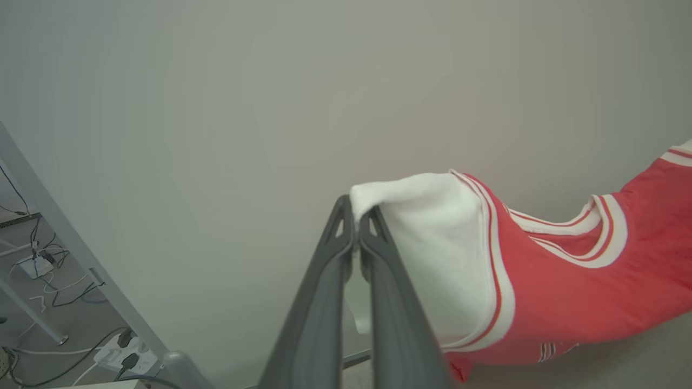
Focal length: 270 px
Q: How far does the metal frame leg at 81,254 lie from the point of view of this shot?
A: About 34.9 cm.
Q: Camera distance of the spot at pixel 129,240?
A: That's 35.5 cm.
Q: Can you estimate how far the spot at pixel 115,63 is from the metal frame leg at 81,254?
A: I'd say 26.7 cm.
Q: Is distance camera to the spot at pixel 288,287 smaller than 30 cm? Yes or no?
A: no
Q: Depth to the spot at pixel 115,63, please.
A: 27.6 cm.
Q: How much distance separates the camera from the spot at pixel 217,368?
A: The depth is 48.5 cm.
